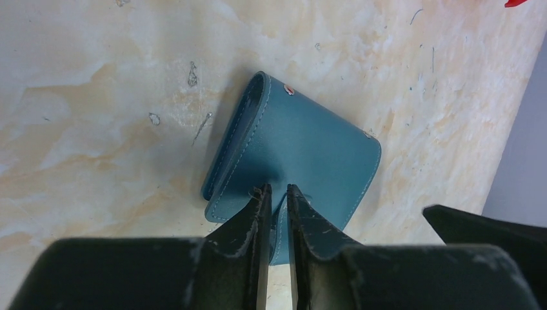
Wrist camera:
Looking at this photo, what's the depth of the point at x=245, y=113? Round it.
I'd estimate 14 centimeters.

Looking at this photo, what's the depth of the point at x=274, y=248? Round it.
I'd estimate 16 centimeters.

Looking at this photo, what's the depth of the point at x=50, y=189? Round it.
I'd estimate 10 centimeters.

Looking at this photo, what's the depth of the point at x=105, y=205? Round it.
I'd estimate 12 centimeters.

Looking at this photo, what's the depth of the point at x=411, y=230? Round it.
I'd estimate 35 centimeters.

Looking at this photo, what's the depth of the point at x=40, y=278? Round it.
I'd estimate 3 centimeters.

